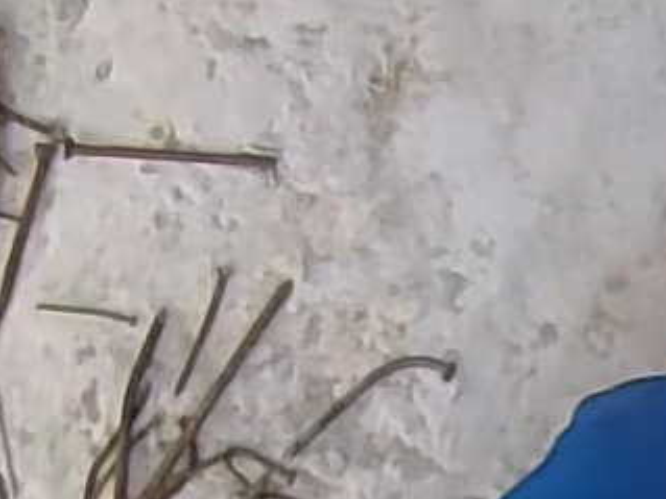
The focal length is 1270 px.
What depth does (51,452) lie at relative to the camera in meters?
0.457

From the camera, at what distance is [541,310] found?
0.442m

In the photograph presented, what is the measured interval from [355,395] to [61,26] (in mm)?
170

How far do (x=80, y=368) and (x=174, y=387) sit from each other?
0.114 feet

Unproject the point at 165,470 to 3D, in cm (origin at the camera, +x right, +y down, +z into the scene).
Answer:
(-5.9, 7.7, 45.0)

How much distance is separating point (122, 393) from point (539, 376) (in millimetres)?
147

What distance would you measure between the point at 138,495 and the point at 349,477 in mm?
74

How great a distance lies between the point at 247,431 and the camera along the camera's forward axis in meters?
0.454

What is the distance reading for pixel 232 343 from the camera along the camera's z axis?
0.453m

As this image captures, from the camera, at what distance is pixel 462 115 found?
44.5 centimetres

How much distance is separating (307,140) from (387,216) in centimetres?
3.9

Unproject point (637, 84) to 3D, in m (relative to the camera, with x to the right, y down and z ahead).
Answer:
(0.105, -0.057, 0.437)

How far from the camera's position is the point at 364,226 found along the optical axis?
449 millimetres

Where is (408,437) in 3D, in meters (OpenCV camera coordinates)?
(0.026, 0.065, 0.447)

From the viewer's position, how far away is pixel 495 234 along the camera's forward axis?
0.443 m

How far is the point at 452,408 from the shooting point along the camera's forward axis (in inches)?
17.52

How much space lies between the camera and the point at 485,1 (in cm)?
44.4
